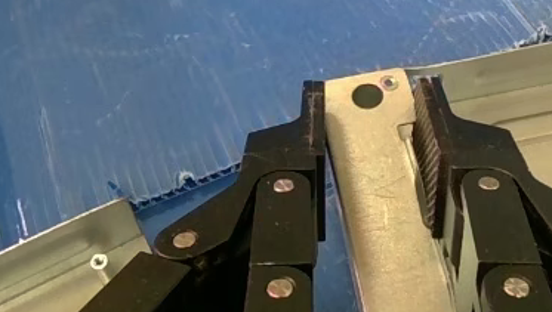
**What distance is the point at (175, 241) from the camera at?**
11.2 centimetres

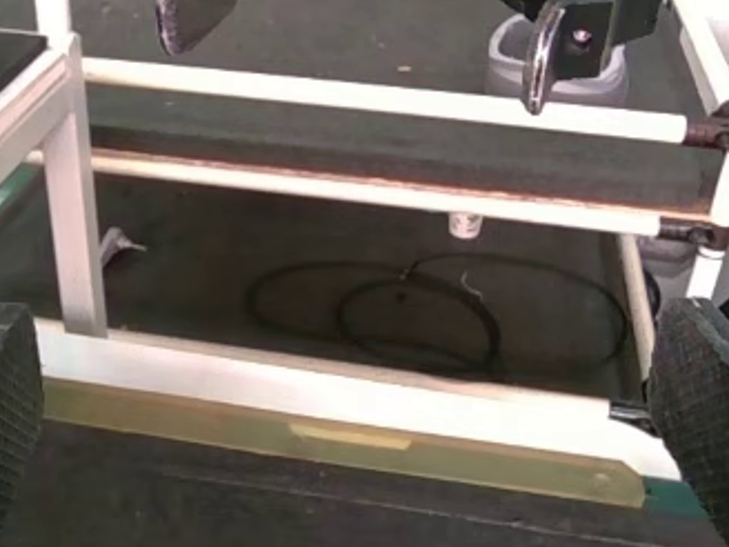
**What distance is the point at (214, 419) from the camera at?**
64.9 centimetres

